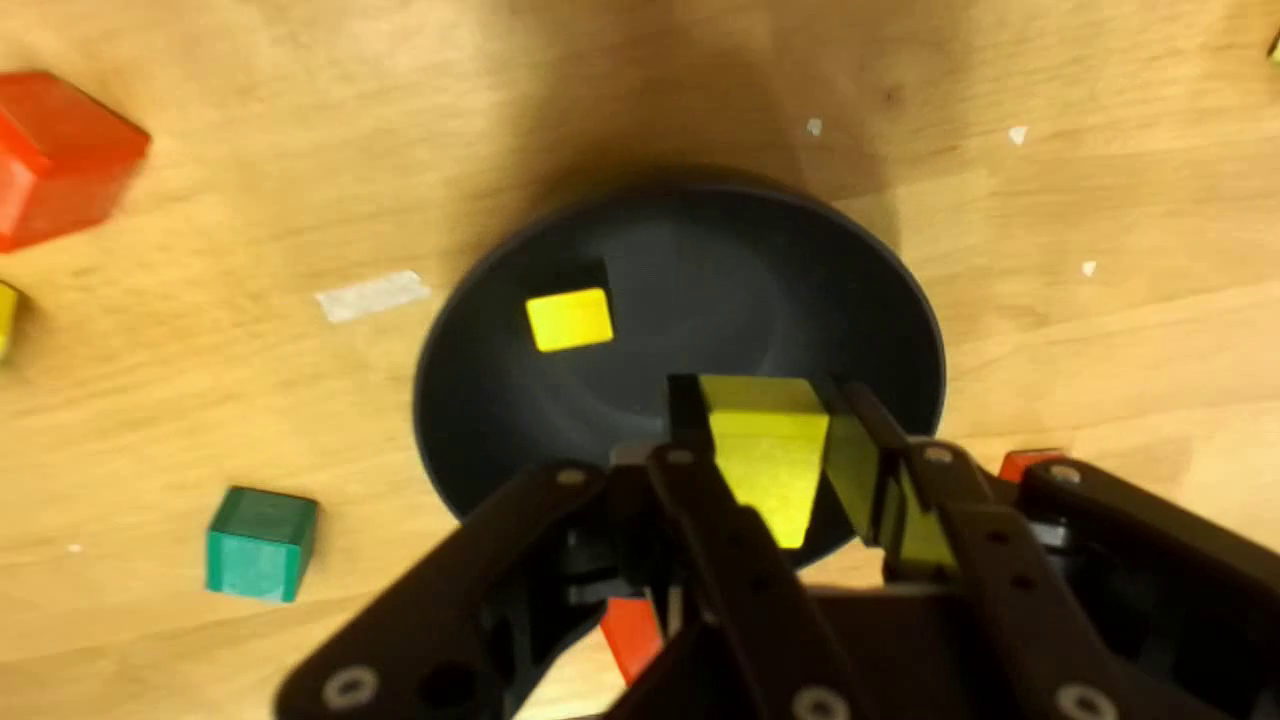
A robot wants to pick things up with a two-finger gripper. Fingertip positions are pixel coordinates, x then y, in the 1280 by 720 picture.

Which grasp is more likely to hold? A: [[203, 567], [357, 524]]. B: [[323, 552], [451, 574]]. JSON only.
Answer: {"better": "A", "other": "finger_hits_object"}

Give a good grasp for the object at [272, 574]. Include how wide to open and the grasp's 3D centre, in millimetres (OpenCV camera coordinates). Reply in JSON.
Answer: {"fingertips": [[198, 520], [338, 542]], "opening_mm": 60, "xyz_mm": [-171, 77, 335]}

